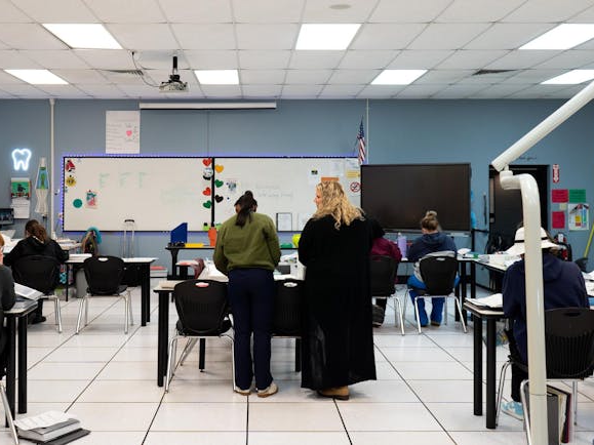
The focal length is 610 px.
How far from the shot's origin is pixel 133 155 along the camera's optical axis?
9.55 metres

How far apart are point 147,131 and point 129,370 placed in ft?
18.3

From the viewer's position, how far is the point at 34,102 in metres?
9.45

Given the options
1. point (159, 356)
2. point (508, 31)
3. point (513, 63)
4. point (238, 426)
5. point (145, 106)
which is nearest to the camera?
point (238, 426)

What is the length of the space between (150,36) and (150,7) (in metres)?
0.88

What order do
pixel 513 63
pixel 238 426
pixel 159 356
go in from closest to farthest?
pixel 238 426 < pixel 159 356 < pixel 513 63

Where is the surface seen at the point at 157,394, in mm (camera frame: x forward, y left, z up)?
(4192, 972, -1197)

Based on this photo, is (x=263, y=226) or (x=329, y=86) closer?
(x=263, y=226)

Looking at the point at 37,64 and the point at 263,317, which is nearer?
the point at 263,317

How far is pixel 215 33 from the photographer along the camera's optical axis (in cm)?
602

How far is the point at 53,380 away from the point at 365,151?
645 cm

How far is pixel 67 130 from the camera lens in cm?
948

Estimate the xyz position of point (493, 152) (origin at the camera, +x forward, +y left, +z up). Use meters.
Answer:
(9.92, -3.12, 1.12)

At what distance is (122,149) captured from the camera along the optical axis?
31.3 feet

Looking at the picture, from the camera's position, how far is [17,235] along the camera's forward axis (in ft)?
31.4

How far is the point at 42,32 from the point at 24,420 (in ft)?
13.1

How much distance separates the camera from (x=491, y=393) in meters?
3.64

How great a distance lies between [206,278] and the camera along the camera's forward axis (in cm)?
452

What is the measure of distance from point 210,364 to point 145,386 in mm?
771

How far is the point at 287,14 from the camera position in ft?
18.1

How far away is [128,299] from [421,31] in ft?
13.5

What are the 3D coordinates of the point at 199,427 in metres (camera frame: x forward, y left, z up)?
(3.59, 0.58, -1.22)
